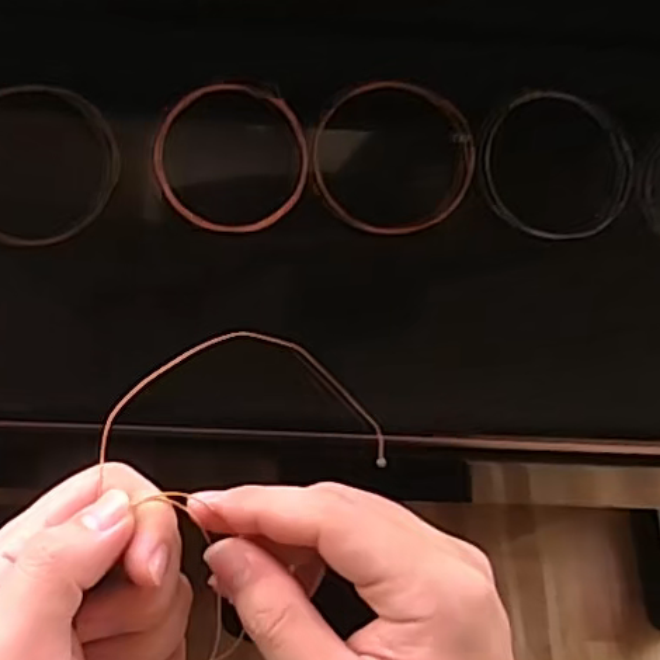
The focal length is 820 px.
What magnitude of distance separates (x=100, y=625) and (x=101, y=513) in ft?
0.11

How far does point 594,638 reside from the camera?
3.680ft

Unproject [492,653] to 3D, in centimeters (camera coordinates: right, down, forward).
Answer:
(4.2, 8.6, 21.8)

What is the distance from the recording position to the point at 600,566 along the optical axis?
46.44 inches

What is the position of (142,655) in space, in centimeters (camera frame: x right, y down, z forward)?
(-5.5, 9.7, 22.7)

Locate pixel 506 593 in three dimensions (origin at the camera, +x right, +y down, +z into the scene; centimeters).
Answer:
(22.8, 35.2, 110.0)

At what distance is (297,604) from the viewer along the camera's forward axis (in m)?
0.22

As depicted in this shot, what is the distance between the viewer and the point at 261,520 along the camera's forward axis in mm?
226

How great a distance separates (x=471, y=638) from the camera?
0.22 metres

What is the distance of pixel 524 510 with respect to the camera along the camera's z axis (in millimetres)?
1169

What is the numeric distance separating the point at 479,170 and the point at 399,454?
12.68 inches

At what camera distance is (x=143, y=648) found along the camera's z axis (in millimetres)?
227

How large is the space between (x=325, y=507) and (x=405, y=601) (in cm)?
3.3

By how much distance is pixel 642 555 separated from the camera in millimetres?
1186

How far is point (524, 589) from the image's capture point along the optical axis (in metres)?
1.10

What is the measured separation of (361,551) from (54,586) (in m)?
0.08

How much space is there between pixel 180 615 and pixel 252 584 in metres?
0.03
